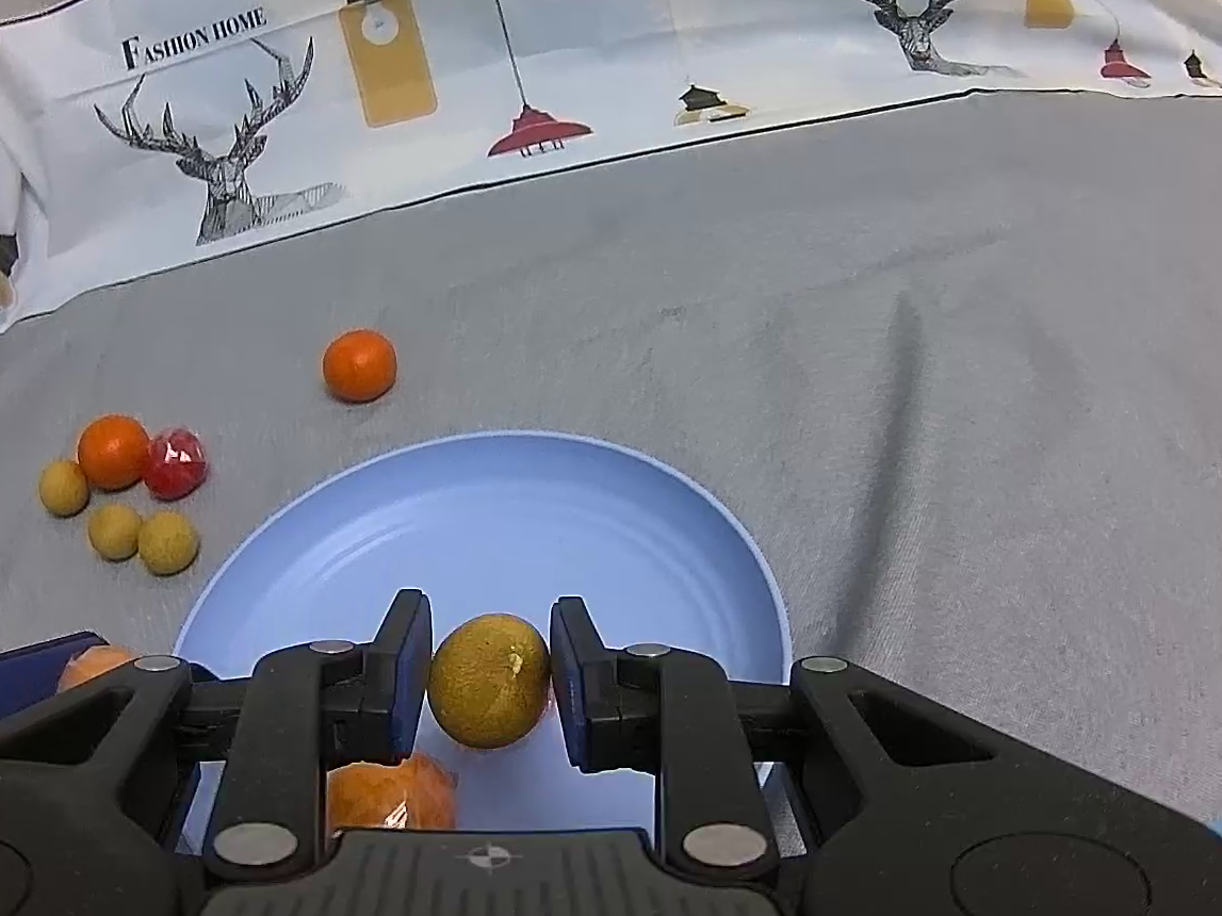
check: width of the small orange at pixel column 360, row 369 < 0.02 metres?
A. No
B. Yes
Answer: A.
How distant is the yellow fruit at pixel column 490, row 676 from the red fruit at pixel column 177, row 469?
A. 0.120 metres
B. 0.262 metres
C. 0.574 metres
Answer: B.
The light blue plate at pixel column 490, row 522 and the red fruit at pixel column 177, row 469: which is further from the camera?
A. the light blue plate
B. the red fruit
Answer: B.
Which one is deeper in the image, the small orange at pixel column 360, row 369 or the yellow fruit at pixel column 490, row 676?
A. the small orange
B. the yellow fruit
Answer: A.
